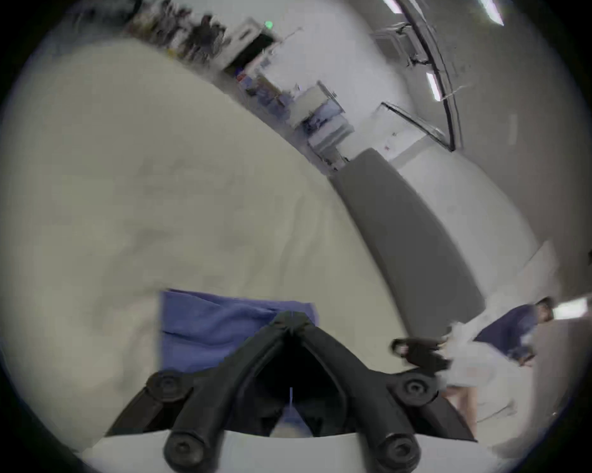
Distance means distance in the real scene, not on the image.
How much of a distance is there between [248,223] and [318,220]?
40.2cm

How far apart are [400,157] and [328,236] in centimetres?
840.2

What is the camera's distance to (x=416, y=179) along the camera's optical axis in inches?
261.81

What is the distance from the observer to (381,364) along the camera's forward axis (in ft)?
1.468

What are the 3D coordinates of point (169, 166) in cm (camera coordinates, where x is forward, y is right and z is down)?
(30.4, -27.2, -15.1)

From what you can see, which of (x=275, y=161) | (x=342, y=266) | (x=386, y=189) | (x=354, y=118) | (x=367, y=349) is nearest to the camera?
(x=367, y=349)

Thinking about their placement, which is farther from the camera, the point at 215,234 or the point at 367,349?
the point at 367,349

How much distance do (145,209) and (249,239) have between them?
21.9 centimetres

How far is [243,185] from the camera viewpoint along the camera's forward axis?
0.478 m

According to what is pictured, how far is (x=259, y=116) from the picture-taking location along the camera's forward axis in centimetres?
442.6

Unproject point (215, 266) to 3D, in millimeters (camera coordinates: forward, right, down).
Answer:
(277, -133, 49)

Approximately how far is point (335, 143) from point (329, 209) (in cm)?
634.7

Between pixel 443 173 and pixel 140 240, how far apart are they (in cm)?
909.9

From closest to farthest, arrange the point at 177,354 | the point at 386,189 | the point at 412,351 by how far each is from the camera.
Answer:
the point at 177,354 → the point at 412,351 → the point at 386,189

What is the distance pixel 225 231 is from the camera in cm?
33.6

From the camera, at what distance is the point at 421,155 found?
21.784 ft

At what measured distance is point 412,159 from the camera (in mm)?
6855

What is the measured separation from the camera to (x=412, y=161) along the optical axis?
22.720ft

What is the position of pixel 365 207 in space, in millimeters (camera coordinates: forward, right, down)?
(1261, 515, -212)

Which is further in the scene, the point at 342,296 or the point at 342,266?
the point at 342,266

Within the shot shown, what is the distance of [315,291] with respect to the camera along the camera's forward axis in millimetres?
436

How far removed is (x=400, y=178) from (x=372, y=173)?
0.812 ft

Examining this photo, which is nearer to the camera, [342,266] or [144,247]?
[144,247]
